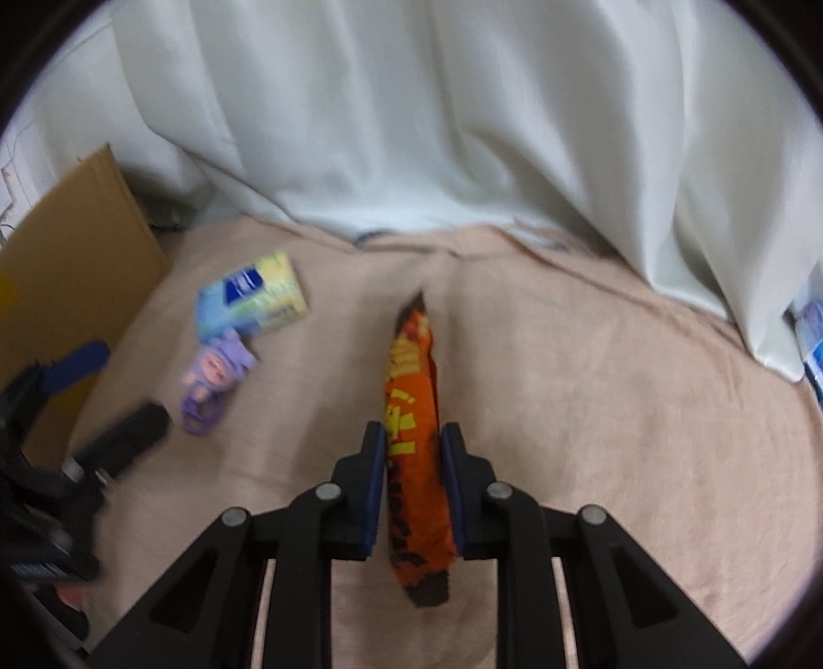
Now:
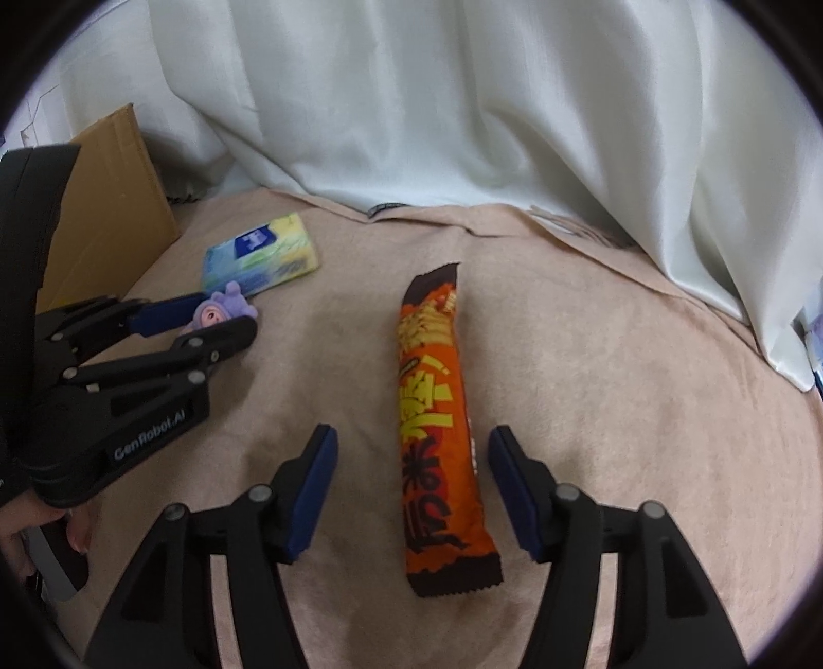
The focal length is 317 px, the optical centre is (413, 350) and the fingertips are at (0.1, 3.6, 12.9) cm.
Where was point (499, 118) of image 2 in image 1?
[479, 138]
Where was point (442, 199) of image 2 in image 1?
[426, 220]
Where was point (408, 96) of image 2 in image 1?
[386, 118]
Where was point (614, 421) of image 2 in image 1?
[598, 436]
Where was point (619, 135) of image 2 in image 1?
[600, 150]
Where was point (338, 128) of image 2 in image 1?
[318, 155]
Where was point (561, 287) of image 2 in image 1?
[546, 306]
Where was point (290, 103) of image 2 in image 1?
[269, 134]
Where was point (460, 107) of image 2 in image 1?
[440, 128]
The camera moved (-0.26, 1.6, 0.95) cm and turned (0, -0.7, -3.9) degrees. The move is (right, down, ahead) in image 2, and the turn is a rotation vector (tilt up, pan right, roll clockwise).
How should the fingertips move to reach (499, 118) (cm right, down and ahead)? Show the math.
Same point in image 1: (479, 138)
Lens distortion: too large to triangulate
Depth by eye ~ 16.8 cm
Right of the camera ~ 5.9 cm
Down from the camera ~ -15.8 cm
Offset = (right, down, depth) - fingertips = (5.9, -15.8, 16.8) - (0.1, 3.6, 12.9) = (5.8, -19.4, 3.9) cm
Between the fingers? no
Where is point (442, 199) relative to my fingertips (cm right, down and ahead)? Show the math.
Same point in image 1: (426, 220)
Lens distortion: too large to triangulate
Depth by eye ~ 23.5 cm
Right of the camera ~ 2.3 cm
Down from the camera ~ -12.2 cm
Offset = (right, down, depth) - fingertips = (2.3, -12.2, 23.5) - (0.1, 3.6, 12.9) = (2.2, -15.8, 10.6) cm
Between the fingers? no
